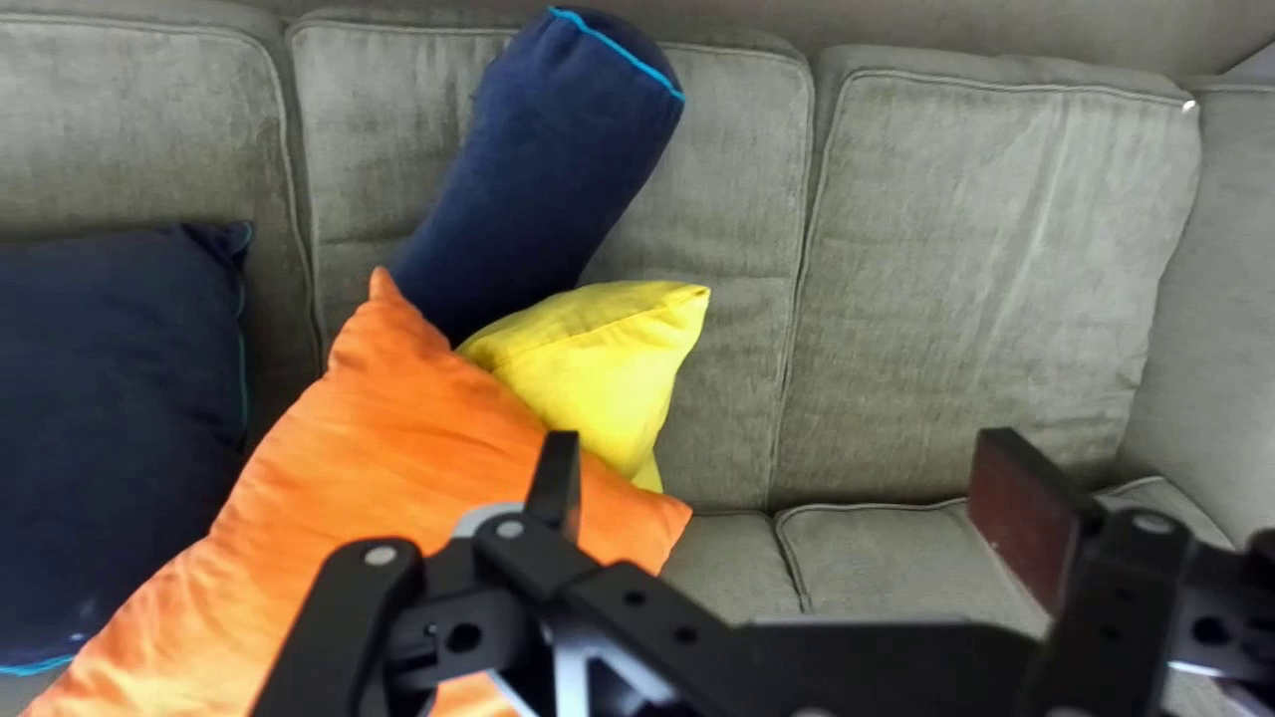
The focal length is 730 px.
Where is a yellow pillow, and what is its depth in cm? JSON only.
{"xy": [598, 359], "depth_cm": 64.9}
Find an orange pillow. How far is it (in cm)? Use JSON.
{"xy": [379, 447], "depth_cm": 52.7}
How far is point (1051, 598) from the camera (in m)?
0.13
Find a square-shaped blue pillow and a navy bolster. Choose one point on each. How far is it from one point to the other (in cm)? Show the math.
Square-shaped blue pillow: pixel (110, 419), depth ≈ 59.1 cm
Navy bolster: pixel (548, 170), depth ≈ 65.0 cm
Difference across the image ≈ 40.8 cm
Depth difference = 65.0 - 59.1 = 5.9 cm
Distance = √(difference across the image² + depth difference²) = √(40.8² + 5.9²) = 41.2 cm
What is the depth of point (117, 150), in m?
0.70
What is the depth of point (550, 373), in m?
0.64
